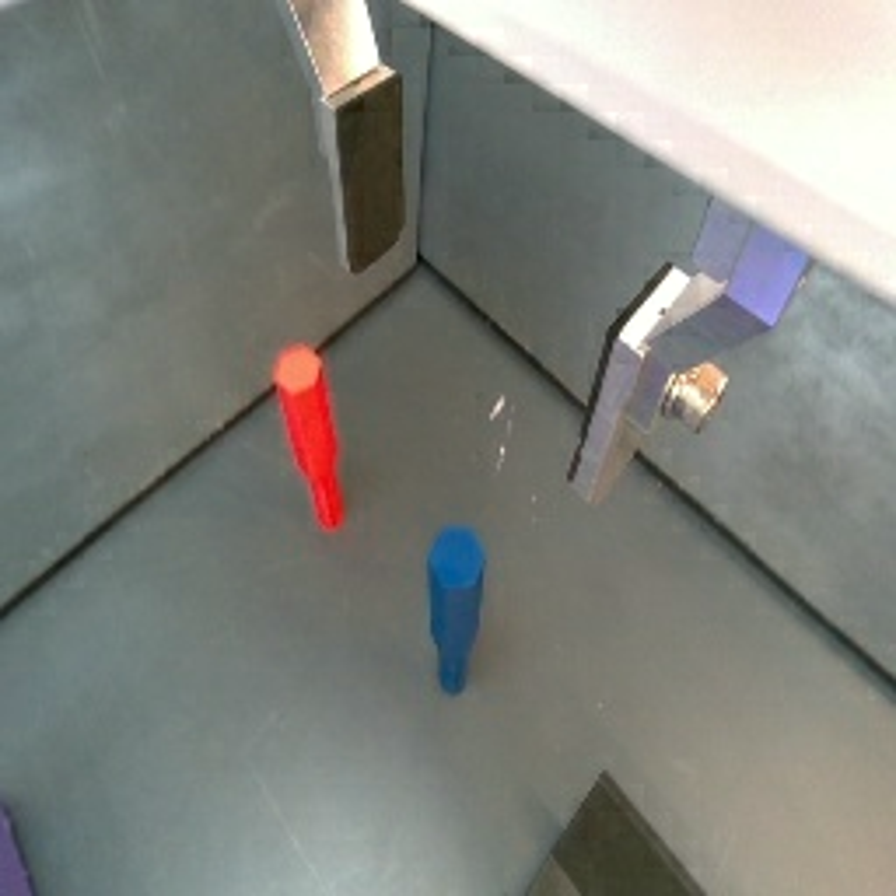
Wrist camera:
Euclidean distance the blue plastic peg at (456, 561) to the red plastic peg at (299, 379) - 10.2 centimetres.
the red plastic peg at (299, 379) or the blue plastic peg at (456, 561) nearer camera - The blue plastic peg.
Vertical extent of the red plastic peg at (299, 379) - 10.0 centimetres.
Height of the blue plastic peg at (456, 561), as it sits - 10.0 centimetres.
